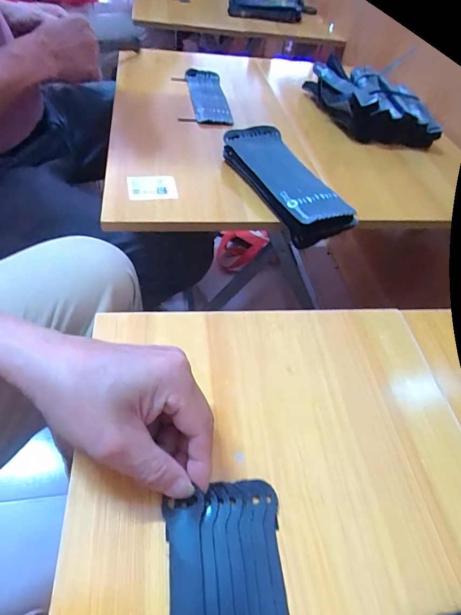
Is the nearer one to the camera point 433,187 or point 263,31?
point 433,187

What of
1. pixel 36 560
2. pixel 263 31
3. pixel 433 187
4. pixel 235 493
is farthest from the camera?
pixel 263 31

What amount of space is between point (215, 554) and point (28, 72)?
1.902 feet

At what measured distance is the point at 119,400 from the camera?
0.673 ft

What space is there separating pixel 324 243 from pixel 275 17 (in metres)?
0.713

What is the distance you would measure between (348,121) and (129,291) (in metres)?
0.480

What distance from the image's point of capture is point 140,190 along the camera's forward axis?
460 mm

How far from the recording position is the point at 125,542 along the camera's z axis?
22.3 cm

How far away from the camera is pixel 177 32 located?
96.0cm

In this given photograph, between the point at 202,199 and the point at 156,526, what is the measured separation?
0.442m

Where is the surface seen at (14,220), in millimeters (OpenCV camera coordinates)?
(-310, -125, 523)

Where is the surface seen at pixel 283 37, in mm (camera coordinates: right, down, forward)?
(162, -831, 1118)

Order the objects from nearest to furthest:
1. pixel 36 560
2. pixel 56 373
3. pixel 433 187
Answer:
pixel 56 373 < pixel 36 560 < pixel 433 187

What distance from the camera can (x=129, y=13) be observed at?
119.0cm

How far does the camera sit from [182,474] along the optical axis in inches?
8.90

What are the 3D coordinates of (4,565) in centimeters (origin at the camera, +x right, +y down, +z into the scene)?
(-38.2, 43.5, 61.3)

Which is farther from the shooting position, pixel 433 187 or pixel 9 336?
pixel 433 187

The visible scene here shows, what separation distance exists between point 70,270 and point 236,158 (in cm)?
28.6

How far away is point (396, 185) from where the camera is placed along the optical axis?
2.317 feet

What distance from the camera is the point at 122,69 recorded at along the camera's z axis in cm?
78.2

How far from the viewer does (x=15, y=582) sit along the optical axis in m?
0.608

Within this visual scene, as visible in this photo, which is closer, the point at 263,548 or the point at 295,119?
the point at 263,548

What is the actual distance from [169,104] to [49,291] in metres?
0.494
